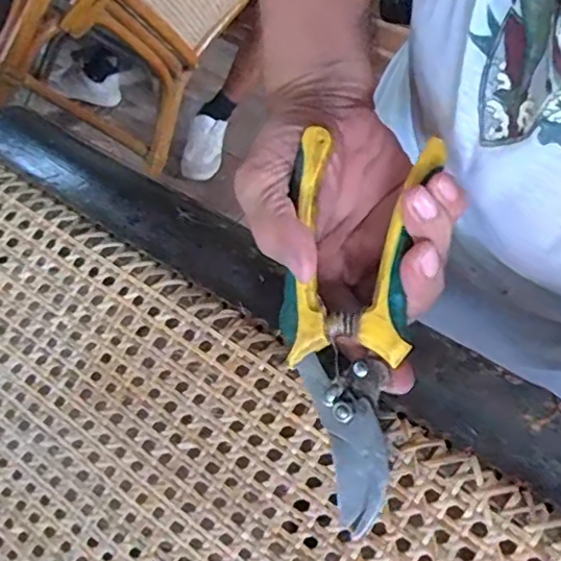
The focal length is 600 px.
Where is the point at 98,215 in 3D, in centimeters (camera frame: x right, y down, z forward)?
(-11.5, -4.1, 38.0)

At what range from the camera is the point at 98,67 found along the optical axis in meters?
1.659

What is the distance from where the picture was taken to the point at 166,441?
32.8cm

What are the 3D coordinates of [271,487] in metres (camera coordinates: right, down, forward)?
(-0.005, 0.106, 0.307)

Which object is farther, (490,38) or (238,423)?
(238,423)

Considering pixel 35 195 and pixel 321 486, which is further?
pixel 35 195

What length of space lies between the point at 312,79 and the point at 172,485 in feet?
0.776

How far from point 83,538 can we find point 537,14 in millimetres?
337

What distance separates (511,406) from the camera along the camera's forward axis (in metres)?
0.308

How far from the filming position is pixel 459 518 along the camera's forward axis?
0.278 m

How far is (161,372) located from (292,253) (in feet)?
0.373

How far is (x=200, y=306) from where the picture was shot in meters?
0.340

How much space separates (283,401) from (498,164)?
159mm

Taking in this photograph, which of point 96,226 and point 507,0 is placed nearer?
point 507,0

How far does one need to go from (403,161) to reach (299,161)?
0.201 feet

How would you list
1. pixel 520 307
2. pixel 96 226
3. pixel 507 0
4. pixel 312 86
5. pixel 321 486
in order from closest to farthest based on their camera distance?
1. pixel 507 0
2. pixel 321 486
3. pixel 312 86
4. pixel 96 226
5. pixel 520 307

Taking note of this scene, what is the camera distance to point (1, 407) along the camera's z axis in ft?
1.198

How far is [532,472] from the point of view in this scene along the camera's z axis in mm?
283

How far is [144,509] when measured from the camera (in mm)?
323

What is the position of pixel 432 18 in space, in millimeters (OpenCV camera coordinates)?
(78, -135, 308)

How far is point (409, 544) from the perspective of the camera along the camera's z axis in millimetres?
283

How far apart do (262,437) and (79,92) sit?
1576mm

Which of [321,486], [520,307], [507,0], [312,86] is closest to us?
[507,0]
